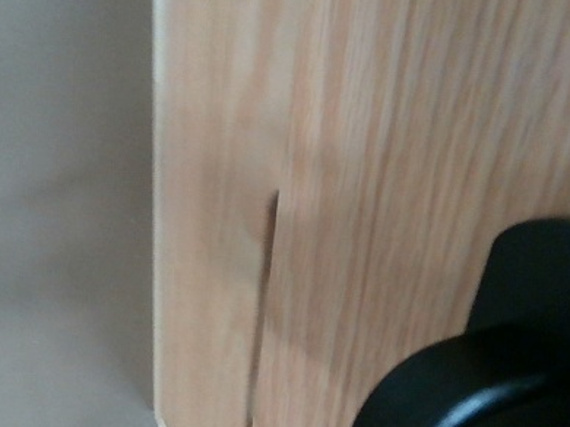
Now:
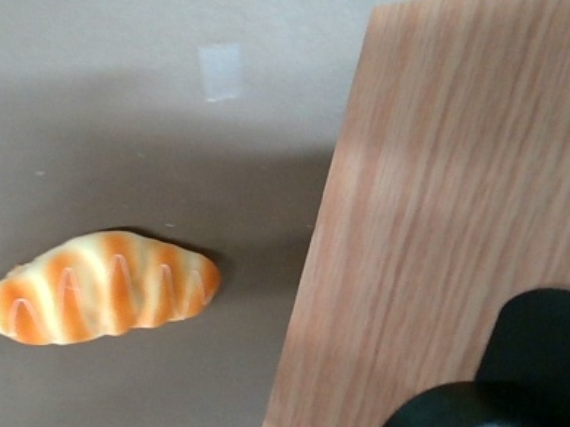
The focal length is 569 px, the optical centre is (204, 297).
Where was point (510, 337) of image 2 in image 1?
on the gripper
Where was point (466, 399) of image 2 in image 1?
on the gripper
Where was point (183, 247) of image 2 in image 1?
out of view
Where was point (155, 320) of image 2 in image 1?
out of view
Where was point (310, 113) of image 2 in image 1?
out of view
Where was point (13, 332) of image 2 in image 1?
out of view
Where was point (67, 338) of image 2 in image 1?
out of view
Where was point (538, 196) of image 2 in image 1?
moved
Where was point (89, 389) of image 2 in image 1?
out of view
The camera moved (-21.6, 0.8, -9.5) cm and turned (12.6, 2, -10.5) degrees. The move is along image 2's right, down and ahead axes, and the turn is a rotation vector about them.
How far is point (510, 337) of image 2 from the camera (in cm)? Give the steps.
In image 1: it moves with the camera, so can't triangulate
Estimated depth ≈ 11.6 cm
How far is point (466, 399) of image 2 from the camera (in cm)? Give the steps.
In image 1: it moves with the camera, so can't triangulate
Estimated depth ≈ 10.9 cm
